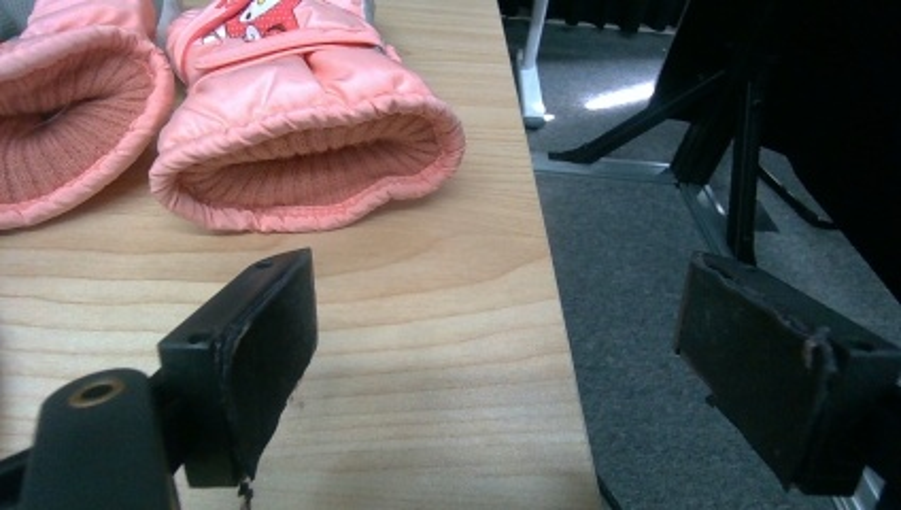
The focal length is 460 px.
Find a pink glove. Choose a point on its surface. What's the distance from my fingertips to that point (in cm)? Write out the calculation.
Where the fingertips would meet: at (486, 281), depth ≈ 11.2 cm
Pink glove: at (311, 132), depth ≈ 14.2 cm
Forward = object depth - fingertip depth = 14.2 - 11.2 = 3.0 cm
Right of the fingertips ≈ -5.2 cm
Down from the fingertips ≈ -4.4 cm
Distance = sqrt(forward^2 + right^2 + down^2) = sqrt(3.0^2 + (-5.2)^2 + (-4.4)^2) = 7.4 cm
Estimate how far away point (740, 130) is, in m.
1.05
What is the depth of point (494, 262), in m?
0.16
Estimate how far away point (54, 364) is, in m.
0.12
